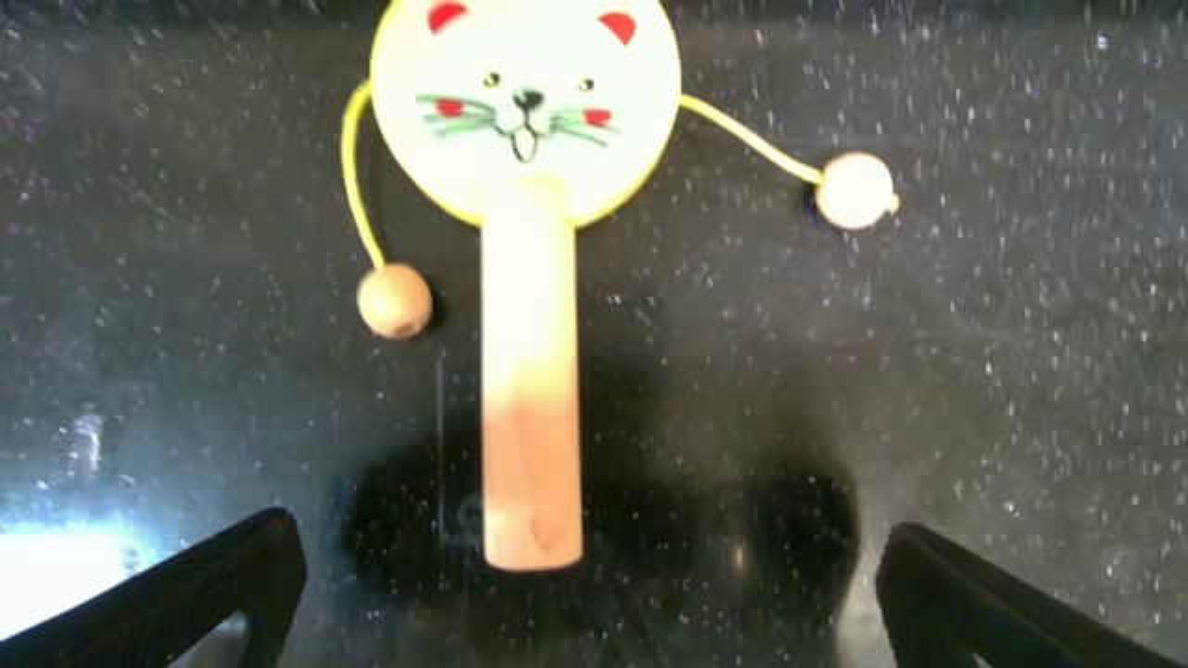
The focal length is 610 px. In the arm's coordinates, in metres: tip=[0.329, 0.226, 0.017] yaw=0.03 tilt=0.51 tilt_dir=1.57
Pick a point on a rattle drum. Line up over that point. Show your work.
Rattle drum: pixel (529, 112)
Where the gripper would land: (592, 526)
Offset right in the image ≈ -0.012 m
Offset up in the image ≈ 0.066 m
Image right, in the arm's axes = (cos(yaw), sin(yaw)) = (cos(0.03), sin(0.03)) = (1.000, 0.030)
Image up, in the arm's axes = (-sin(yaw), cos(yaw)) = (-0.030, 1.000)
Move = offset right · image right + offset up · image up = -0.012 · (1.000, 0.030) + 0.066 · (-0.030, 1.000) = (-0.014, 0.066) m
New position = tip + move = (0.329, 0.226) + (-0.014, 0.066) = (0.315, 0.292) m
Length of the move = √((-0.014)² + 0.066²) = 0.067 m
Lined up already (within 0.02 m)? 0.067 ≥ 0.02, so no
